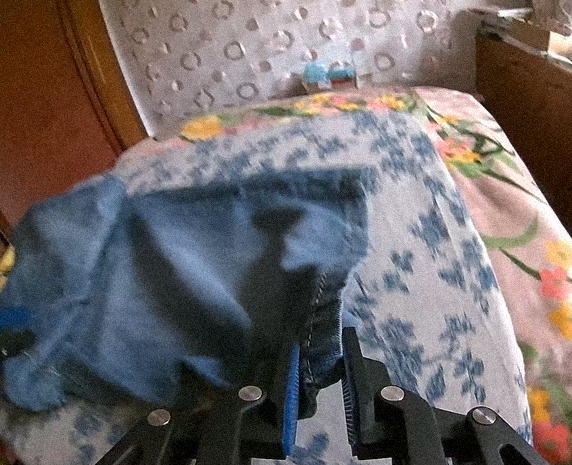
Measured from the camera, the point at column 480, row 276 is 17.2 centimetres away.
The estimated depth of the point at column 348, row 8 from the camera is 151.6 centimetres.
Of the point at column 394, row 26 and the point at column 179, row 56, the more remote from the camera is the point at column 179, row 56.
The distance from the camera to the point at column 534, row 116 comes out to 98.6 centimetres.
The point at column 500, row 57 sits 113.8 centimetres from the camera.
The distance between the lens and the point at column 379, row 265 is 20.2 centimetres.
